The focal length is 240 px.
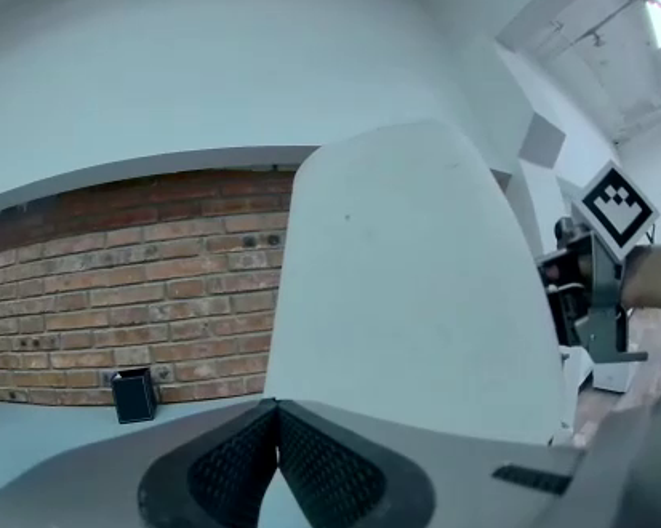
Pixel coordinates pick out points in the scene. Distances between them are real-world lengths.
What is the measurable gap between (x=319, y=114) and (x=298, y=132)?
0.102 meters

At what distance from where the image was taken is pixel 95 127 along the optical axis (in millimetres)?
428

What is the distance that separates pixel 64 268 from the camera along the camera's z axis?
453 millimetres

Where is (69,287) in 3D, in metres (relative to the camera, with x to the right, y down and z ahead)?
(-0.756, 0.057, 0.453)

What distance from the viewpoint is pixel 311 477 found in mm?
74

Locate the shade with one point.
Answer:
(415, 285)

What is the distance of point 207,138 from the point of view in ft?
1.780

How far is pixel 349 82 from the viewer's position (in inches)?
29.18

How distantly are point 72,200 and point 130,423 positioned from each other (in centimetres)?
69.7

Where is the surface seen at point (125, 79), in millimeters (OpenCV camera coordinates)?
(-585, -595, 473)

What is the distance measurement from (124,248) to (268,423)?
2.391 feet

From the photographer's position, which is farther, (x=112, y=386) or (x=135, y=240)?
(x=135, y=240)

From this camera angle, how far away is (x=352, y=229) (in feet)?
0.428

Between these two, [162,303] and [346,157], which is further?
[162,303]

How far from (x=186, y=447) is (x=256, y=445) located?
35 mm

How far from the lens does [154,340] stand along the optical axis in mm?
534

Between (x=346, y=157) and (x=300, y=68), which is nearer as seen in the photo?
(x=346, y=157)

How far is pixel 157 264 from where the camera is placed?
570mm
